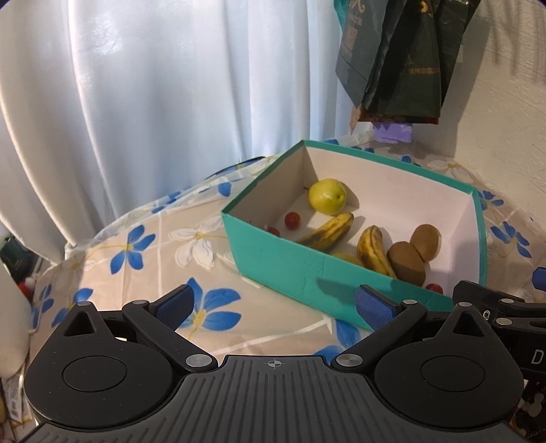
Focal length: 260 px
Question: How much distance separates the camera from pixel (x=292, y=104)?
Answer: That's 553 mm.

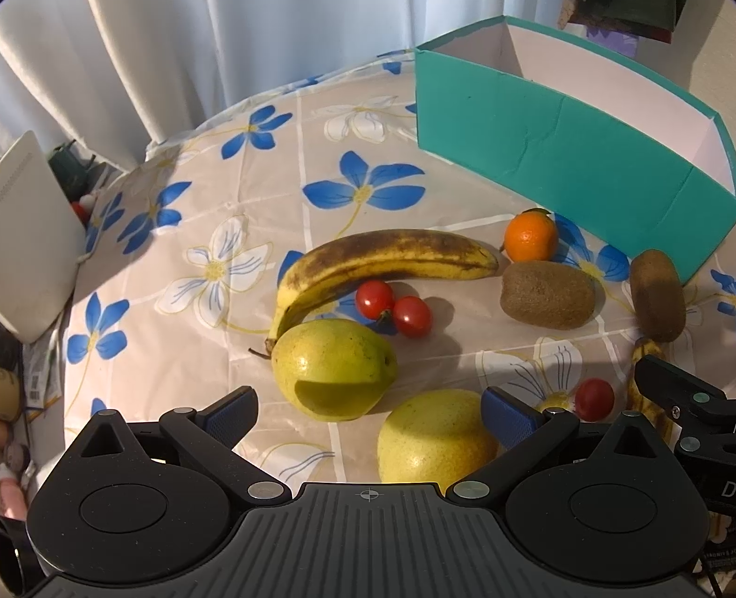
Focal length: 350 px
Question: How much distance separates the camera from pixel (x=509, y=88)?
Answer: That's 211 mm.

